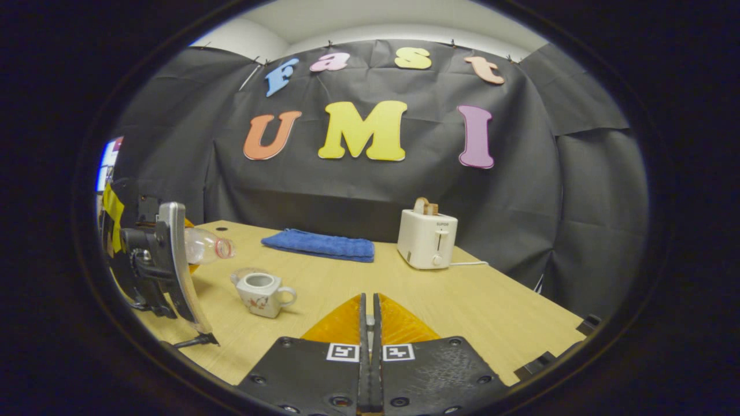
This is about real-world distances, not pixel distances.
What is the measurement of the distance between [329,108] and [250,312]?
864 millimetres

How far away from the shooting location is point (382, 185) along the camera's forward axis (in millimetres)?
683

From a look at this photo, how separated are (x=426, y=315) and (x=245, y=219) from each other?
0.866 meters

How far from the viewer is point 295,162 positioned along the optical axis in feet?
2.353

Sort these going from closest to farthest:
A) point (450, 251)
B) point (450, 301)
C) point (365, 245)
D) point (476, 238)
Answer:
point (450, 301) < point (450, 251) < point (365, 245) < point (476, 238)

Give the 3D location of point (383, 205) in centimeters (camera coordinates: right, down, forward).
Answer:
(3.9, -2.8, 68.7)

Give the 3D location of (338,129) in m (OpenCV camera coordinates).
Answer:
(-0.142, -0.391, 0.697)

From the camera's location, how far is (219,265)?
31.3cm

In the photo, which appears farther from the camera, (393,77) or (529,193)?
(393,77)

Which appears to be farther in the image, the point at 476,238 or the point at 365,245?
the point at 476,238

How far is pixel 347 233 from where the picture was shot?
2.381ft

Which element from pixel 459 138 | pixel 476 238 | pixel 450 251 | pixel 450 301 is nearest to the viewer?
pixel 450 301

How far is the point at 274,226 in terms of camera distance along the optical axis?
73.3cm

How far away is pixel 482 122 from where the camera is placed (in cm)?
56.9

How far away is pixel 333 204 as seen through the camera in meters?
0.703

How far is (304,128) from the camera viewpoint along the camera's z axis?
72.0cm

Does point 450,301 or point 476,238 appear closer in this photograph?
point 450,301

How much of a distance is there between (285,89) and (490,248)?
138.2cm

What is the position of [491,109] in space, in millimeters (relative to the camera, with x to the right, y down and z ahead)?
(515, -504, 554)

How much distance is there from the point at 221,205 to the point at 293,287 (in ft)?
2.683

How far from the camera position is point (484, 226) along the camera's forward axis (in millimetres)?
656

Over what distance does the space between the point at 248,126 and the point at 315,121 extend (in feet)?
1.380

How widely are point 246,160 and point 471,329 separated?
1062mm
